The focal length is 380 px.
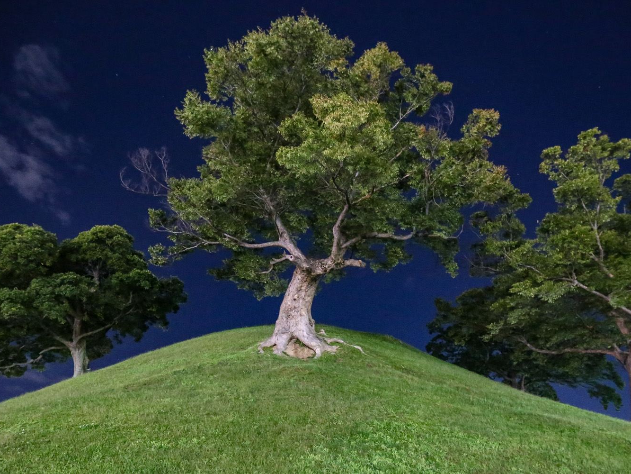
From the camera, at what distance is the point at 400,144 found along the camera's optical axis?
64.9ft

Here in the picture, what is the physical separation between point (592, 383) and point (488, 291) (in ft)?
39.7

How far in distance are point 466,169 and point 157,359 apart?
1839cm

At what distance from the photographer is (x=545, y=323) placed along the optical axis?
966 inches

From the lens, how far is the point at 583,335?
2403 cm

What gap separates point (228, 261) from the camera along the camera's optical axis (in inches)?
951

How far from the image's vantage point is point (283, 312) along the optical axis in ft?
66.2

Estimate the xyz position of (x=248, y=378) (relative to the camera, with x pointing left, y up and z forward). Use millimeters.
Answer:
(2469, -5289, 14659)

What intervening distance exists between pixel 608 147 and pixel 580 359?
15015 mm

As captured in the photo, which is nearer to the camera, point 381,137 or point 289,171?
point 381,137

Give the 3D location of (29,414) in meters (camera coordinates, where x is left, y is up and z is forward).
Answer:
(7.83, -4.87, 11.09)

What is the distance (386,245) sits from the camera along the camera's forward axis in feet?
77.5

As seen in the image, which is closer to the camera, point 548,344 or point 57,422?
point 57,422

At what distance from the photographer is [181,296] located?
105 ft

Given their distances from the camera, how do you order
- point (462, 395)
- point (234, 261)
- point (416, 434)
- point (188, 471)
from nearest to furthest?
1. point (188, 471)
2. point (416, 434)
3. point (462, 395)
4. point (234, 261)

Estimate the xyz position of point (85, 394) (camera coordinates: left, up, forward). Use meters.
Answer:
(7.67, -5.26, 13.42)

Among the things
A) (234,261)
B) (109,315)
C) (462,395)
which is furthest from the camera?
(109,315)

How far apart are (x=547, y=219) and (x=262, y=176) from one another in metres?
16.8

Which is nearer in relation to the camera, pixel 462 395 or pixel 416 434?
pixel 416 434

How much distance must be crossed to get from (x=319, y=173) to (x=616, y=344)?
71.6ft

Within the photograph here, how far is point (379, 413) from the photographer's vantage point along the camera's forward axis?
11.2 m

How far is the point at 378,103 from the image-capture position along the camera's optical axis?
1851 centimetres

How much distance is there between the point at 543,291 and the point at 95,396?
2093 cm
